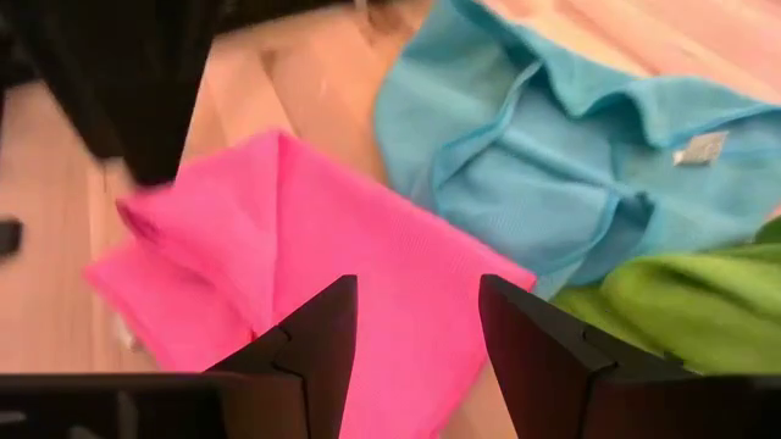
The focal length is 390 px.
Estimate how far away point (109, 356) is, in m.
0.194
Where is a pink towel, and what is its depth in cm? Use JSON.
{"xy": [266, 223], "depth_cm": 21.8}
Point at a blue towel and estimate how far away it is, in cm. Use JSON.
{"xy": [530, 138], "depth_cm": 24.3}
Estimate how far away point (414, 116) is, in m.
0.264
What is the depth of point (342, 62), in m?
0.327
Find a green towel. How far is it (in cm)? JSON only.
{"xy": [690, 305], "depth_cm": 15.9}
